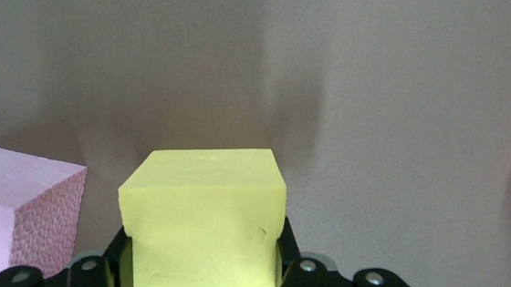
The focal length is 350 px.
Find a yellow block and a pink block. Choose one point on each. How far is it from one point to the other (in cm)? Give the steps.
Yellow block: at (203, 212), depth ≈ 13.3 cm
Pink block: at (6, 204), depth ≈ 13.3 cm
Offset in the image plane ≈ 7.5 cm
Depth offset = 13.3 - 13.3 = 0.0 cm
Straight-line distance = √(offset in the image plane² + depth offset²) = √(7.5² + 0.0²) = 7.5 cm
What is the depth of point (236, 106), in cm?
18.3
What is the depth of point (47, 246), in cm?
16.3
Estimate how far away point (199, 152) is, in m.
0.181
